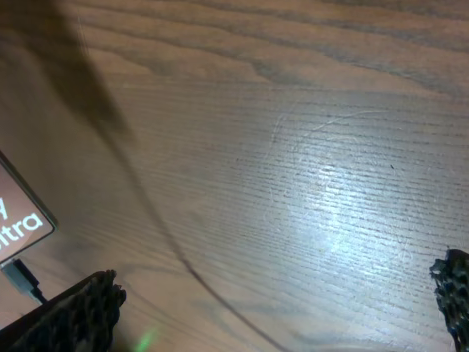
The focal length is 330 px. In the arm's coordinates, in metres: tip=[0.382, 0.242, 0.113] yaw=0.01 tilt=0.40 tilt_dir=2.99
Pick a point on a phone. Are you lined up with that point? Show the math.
Phone: pixel (1, 220)
Going straight down, the gripper lands at: (344, 162)
Error right in the picture ≈ -0.200 m
Error up in the picture ≈ -0.040 m
Picture right, in the arm's axes = (cos(yaw), sin(yaw)) = (cos(0.01), sin(0.01)) = (1.000, 0.010)
Picture up, in the arm's axes = (-sin(yaw), cos(yaw)) = (-0.010, 1.000)
Move = error right × picture right + error up × picture up = -0.200 × (1.000, 0.010) + (-0.040) × (-0.010, 1.000) = (-0.200, -0.042) m
New position = tip + move = (0.382, 0.242) + (-0.200, -0.042) = (0.182, 0.200) m
Distance to move = √((-0.200)² + (-0.042)²) = 0.204 m
Lined up (within 0.02 m)? 0.204 ≥ 0.02, so no
